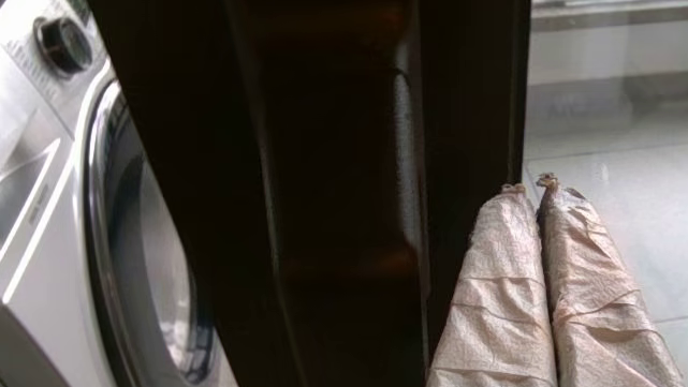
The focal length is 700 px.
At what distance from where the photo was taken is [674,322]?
1379mm

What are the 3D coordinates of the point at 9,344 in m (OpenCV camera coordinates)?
(-0.270, 0.126, 0.624)

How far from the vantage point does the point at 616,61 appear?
184.7 cm

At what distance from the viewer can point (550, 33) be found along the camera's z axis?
1.769m

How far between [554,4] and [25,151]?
1.519 metres

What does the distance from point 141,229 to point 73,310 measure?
0.163m

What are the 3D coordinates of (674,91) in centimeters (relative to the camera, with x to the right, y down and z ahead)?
(95.0, -29.9, 190.9)

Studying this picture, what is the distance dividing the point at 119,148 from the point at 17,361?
26.5 cm

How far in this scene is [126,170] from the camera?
2.699 ft

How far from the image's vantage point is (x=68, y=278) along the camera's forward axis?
2.238 feet

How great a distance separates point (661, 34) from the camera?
71.12 inches

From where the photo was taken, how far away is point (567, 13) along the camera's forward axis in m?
1.824

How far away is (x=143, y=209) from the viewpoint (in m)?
0.865

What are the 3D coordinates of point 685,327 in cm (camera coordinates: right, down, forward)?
(72.0, 28.2, 136.5)

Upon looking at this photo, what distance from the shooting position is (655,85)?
1890 mm
